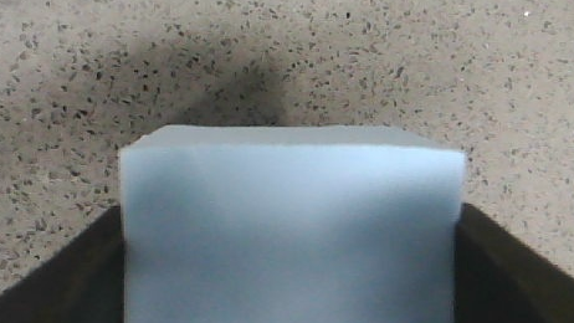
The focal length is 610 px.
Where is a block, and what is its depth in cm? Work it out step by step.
Position in the image: (287, 302)
Opposite edges: (126, 278), (452, 278)
Size in pixels = 452 - 126 = 326 px
Actual size ≈ 5.5 cm
Depth = focal length * actual size / size in pixels = 610 * 5.5 / 326 = 10.3 cm
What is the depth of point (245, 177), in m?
0.10
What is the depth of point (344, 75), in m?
0.25
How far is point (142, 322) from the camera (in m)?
0.10
